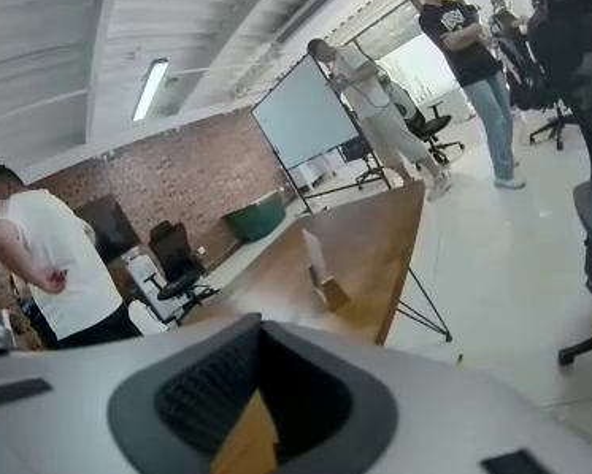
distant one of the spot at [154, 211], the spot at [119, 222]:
the spot at [154, 211]
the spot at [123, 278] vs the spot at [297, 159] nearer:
the spot at [297, 159]
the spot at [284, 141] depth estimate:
2.3 m
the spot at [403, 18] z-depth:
3.7 m
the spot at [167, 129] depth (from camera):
3.5 m
